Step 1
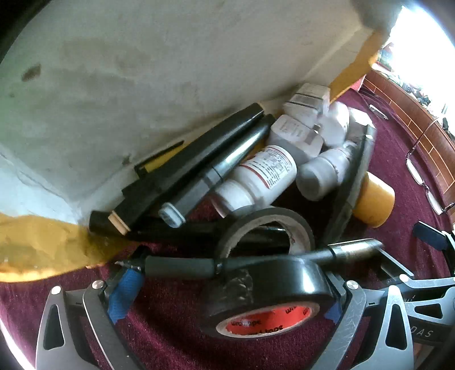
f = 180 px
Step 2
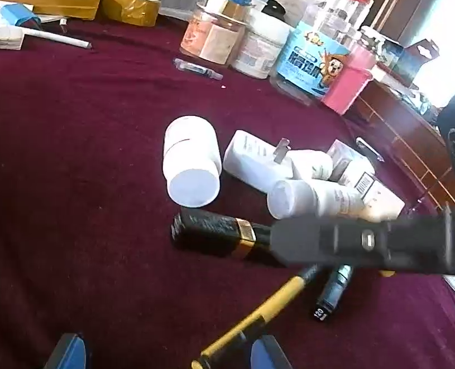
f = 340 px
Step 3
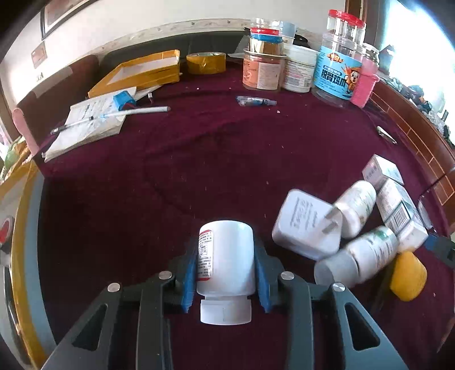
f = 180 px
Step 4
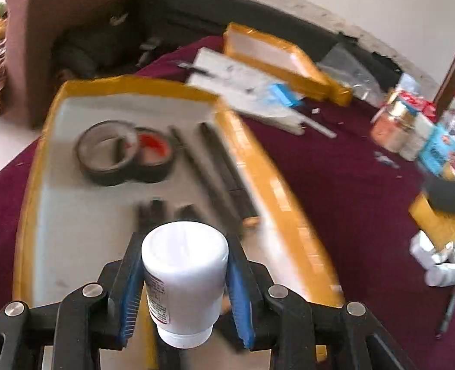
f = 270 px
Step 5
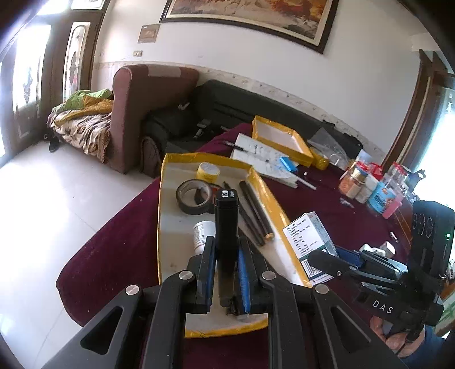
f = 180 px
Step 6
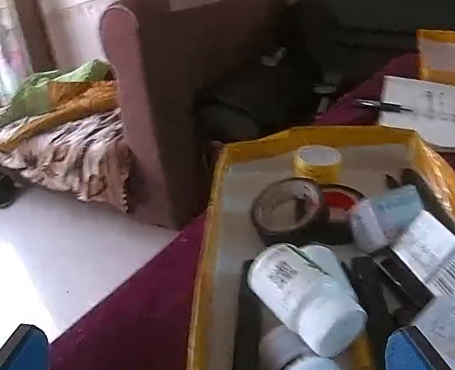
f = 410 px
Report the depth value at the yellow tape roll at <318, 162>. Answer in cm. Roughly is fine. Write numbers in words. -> thirty-three centimetres
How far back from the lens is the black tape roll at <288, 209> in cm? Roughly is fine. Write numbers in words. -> thirty-one centimetres
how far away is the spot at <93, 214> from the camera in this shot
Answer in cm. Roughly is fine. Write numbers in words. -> one hundred ninety-two centimetres
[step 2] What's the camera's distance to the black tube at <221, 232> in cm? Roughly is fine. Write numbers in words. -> seventeen centimetres
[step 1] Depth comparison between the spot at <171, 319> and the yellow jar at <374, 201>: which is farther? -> the yellow jar at <374, 201>
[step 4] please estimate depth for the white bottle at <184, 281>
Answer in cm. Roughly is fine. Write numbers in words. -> nine centimetres
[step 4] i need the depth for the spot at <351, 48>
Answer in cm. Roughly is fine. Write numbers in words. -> one hundred thirty-five centimetres
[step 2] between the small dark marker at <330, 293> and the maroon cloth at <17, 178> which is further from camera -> the small dark marker
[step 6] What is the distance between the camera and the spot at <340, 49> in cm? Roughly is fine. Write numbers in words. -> one hundred fifty-nine centimetres
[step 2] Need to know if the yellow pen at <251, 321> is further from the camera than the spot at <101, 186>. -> no
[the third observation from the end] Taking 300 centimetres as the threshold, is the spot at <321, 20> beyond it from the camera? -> no
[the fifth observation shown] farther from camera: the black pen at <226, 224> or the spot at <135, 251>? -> the spot at <135, 251>
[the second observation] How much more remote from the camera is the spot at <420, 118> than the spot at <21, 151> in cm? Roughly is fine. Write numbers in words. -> ninety-two centimetres
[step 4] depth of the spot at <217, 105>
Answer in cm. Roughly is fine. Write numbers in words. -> thirty-one centimetres
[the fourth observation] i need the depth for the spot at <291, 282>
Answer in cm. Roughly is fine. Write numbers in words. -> twenty centimetres
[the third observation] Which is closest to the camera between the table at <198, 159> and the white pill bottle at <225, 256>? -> the white pill bottle
